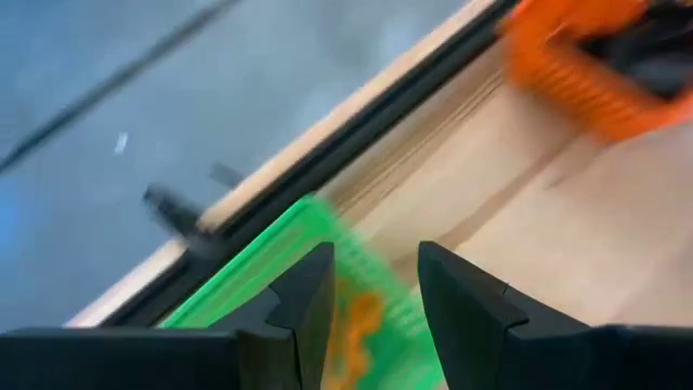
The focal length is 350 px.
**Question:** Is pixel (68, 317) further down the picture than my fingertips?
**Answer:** yes

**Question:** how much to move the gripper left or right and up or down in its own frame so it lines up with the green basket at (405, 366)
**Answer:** right 2.3 cm and down 10.9 cm

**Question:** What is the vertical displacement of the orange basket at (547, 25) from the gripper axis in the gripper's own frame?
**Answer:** up 8.4 cm

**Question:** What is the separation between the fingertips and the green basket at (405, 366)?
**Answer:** 12.8 cm

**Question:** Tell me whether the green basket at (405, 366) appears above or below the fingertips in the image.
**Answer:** below

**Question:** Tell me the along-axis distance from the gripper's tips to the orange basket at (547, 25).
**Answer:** 15.7 cm

